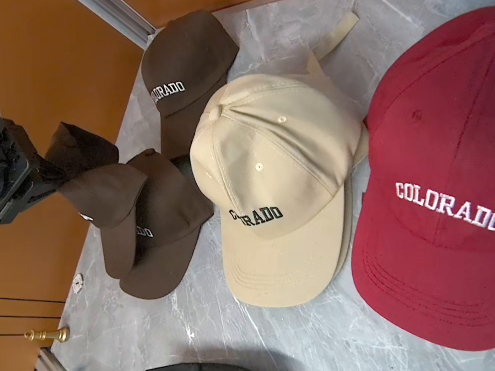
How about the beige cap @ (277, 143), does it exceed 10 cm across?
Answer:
yes
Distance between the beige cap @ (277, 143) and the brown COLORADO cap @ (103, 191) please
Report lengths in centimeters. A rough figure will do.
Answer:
approx. 23 cm
